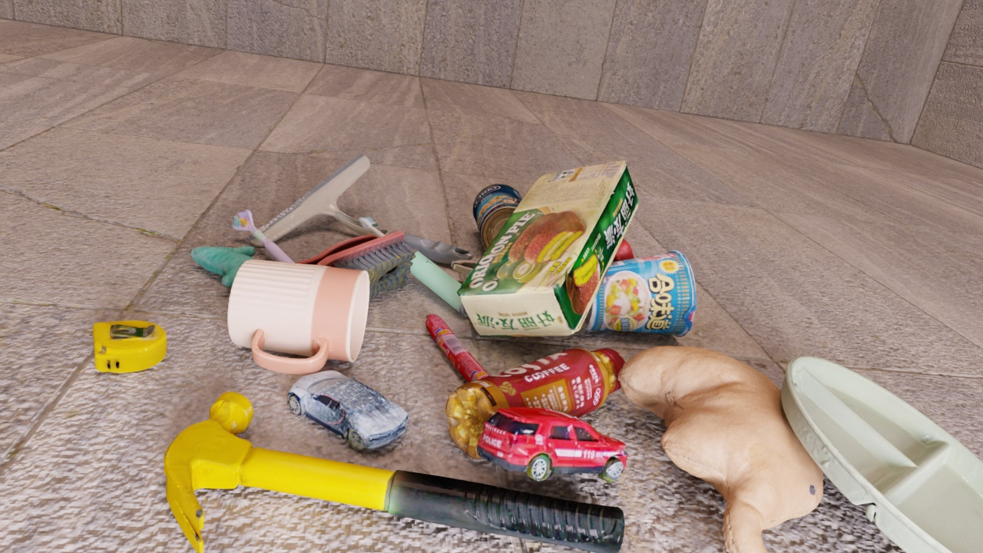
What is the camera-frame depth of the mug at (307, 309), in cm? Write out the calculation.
Edges: (227, 316), (367, 316)
Physical size across the line of sight ≈ 12.3 cm
Size in the image = 367 - 227 = 140 px
Focal length ≈ 700 px
Distance from the camera = focal length · physical size / size in the image = 700 · 12.3 / 140 = 61.5 cm
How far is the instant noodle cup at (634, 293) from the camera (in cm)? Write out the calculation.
Edges: (590, 309), (696, 309)
Physical size across the line of sight ≈ 11.6 cm
Size in the image = 696 - 590 = 106 px
Distance from the camera = focal length · physical size / size in the image = 700 · 11.6 / 106 = 76.6 cm
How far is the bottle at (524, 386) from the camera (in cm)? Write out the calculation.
Edges: (448, 430), (622, 359)
Physical size across the line of sight ≈ 15.5 cm
Size in the image = √((622 - 448)² + (430 - 359)²) = 188 px
Distance from the camera = focal length · physical size / size in the image = 700 · 15.5 / 188 = 57.7 cm
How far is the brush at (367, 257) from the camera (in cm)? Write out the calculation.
Edges: (299, 262), (414, 251)
Physical size across the line of sight ≈ 12.4 cm
Size in the image = √((414 - 299)² + (262 - 251)²) = 116 px
Distance from the camera = focal length · physical size / size in the image = 700 · 12.4 / 116 = 74.8 cm
